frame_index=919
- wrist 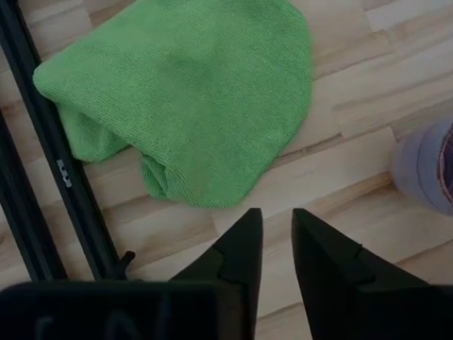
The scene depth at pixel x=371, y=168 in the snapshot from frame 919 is thirty-one centimetres.
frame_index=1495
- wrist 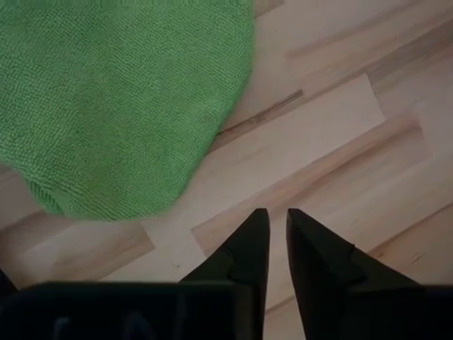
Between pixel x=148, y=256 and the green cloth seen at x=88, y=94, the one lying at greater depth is pixel x=148, y=256.
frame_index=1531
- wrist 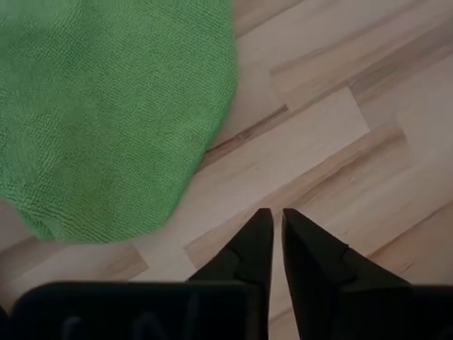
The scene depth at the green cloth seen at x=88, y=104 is twenty-one centimetres.
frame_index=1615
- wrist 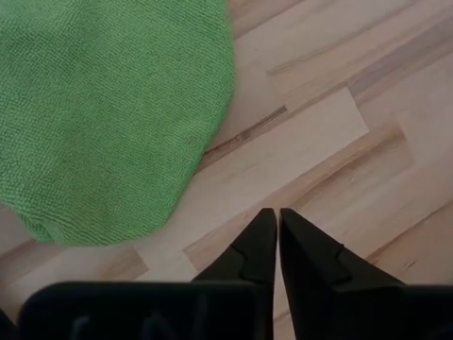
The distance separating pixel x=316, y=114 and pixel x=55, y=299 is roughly twenty-three centimetres.
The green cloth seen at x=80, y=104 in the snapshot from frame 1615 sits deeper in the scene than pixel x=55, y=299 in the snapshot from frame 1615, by seventeen centimetres.
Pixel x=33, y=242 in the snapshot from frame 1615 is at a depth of twenty-three centimetres.
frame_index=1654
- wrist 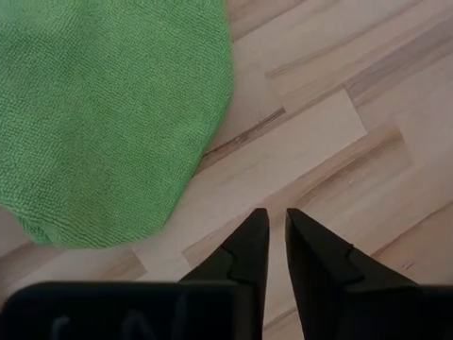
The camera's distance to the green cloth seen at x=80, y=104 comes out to twenty-one centimetres.
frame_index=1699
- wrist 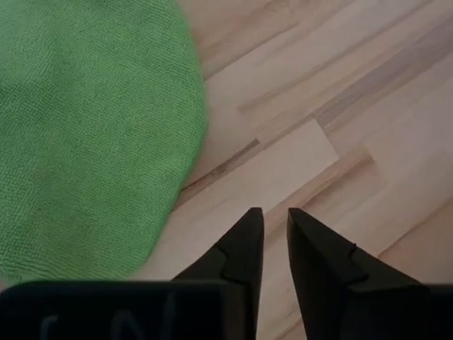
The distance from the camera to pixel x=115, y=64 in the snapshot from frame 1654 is twenty-two centimetres.
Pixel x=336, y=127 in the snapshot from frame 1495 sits twenty-three centimetres from the camera.
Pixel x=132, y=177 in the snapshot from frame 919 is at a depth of thirty-two centimetres.
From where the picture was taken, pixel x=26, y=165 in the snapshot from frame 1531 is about seventeen centimetres away.
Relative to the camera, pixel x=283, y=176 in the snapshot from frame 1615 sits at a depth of twenty-four centimetres.
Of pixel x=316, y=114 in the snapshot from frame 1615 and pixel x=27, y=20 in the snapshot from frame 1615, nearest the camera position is pixel x=27, y=20 in the snapshot from frame 1615.
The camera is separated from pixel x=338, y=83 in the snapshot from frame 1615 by twenty-four centimetres.
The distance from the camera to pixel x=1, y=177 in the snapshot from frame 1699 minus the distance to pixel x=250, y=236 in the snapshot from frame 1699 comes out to ten centimetres.
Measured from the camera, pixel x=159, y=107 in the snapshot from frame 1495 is twenty-two centimetres away.
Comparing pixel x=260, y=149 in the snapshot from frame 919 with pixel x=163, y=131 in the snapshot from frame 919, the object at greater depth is pixel x=260, y=149 in the snapshot from frame 919.
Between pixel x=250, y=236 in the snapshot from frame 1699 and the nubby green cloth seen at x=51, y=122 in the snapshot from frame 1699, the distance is nineteen centimetres.
